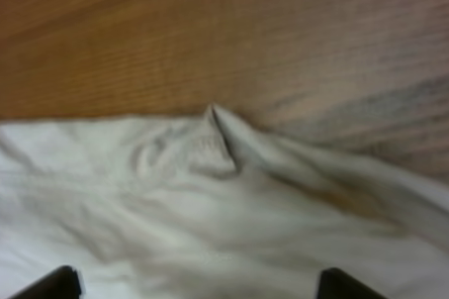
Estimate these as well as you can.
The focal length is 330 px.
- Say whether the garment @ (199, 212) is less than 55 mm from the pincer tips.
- no
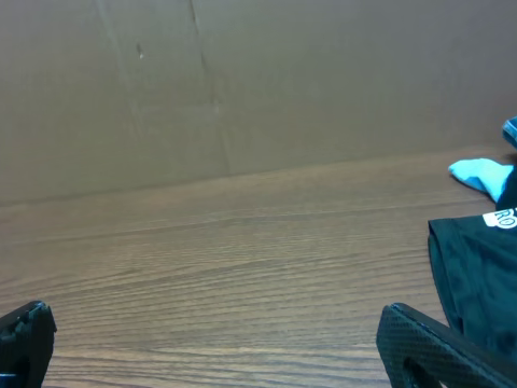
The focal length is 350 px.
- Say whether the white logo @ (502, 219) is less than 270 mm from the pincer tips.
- no
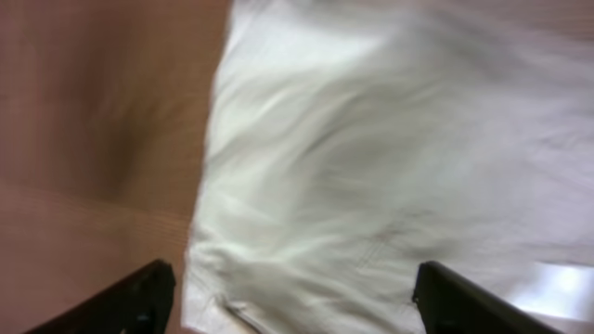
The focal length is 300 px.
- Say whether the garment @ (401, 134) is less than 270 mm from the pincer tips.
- yes
